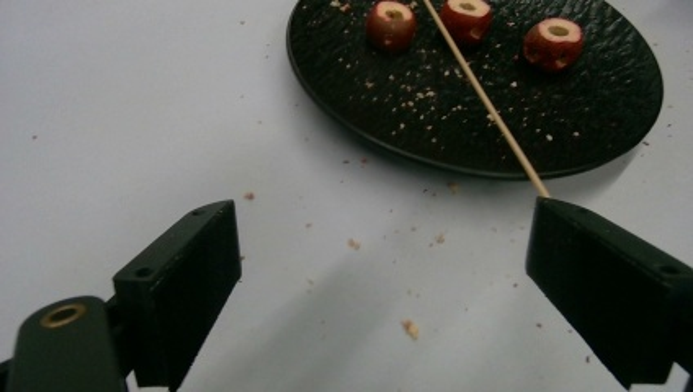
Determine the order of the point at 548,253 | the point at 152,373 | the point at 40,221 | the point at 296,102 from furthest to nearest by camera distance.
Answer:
the point at 296,102 → the point at 40,221 → the point at 548,253 → the point at 152,373

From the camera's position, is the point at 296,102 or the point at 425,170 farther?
the point at 296,102

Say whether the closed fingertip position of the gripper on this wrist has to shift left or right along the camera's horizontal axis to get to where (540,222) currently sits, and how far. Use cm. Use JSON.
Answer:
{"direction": "right", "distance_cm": 4.1}

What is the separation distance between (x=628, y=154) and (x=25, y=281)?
0.952ft

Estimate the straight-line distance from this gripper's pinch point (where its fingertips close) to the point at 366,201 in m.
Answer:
0.054

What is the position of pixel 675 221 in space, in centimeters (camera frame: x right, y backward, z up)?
(15.5, -16.6, -1.2)

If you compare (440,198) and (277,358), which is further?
(440,198)

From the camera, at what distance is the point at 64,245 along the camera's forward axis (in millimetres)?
152

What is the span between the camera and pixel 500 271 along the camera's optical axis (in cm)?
15.0

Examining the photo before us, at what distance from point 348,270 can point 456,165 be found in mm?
64

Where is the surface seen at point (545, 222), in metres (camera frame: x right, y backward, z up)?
(0.051, -0.090, -0.007)

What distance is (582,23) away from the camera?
22.5 cm

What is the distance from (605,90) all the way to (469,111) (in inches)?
3.03

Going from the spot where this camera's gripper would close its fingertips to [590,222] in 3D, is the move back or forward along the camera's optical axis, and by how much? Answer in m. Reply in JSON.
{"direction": "back", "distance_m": 0.034}

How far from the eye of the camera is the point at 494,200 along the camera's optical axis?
0.557ft

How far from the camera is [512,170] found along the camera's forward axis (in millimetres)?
151

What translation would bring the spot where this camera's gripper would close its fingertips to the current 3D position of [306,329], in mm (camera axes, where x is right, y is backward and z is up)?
(-25, -22, -44)

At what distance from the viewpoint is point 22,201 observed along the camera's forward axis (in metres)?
0.163

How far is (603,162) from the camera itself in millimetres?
155

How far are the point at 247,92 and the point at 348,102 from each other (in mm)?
66

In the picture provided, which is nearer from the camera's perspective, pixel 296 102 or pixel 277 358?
pixel 277 358

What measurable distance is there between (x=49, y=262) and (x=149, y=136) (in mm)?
74

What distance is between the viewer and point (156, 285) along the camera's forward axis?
2.37 inches

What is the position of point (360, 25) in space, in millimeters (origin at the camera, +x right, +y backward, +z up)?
(8, -223, 108)

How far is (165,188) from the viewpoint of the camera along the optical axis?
0.554 ft

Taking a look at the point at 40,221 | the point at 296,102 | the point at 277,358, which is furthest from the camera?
the point at 296,102

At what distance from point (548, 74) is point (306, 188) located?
157 mm
